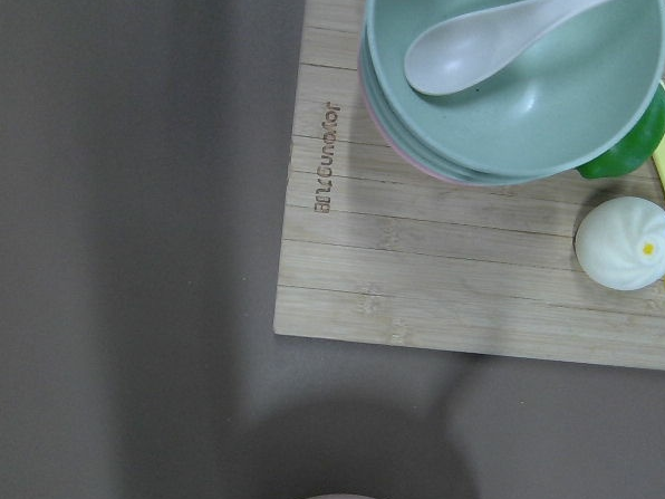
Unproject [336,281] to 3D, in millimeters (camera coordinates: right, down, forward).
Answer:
(3, 21, 340)

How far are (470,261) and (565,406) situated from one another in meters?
0.132

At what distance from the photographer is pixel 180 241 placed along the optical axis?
350 mm

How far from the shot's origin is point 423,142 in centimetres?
22.3

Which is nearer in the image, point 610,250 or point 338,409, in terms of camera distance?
point 610,250

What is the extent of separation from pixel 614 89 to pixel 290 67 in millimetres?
193

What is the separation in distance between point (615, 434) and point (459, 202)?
0.685 feet

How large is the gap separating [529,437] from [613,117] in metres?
0.240

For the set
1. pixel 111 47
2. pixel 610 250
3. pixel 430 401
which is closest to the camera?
pixel 610 250

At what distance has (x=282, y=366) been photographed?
36.1 cm

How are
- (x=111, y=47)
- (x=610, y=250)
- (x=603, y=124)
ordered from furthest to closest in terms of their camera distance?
(x=111, y=47), (x=610, y=250), (x=603, y=124)

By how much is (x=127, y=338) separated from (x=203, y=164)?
0.130m

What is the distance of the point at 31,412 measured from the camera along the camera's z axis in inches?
14.17

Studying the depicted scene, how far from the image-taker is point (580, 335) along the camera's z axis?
34.9 cm

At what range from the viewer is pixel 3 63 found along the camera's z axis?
0.334 m

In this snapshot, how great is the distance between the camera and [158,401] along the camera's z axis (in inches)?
14.24

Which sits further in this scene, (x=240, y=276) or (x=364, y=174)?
(x=240, y=276)

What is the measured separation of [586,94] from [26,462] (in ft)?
1.389

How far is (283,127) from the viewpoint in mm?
342

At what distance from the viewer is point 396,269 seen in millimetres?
340

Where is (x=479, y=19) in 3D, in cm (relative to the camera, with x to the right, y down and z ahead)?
(7.3, -11.4, 25.4)

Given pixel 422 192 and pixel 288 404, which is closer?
pixel 422 192

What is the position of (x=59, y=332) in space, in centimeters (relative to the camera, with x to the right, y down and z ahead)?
(-18.6, 5.6, 35.5)
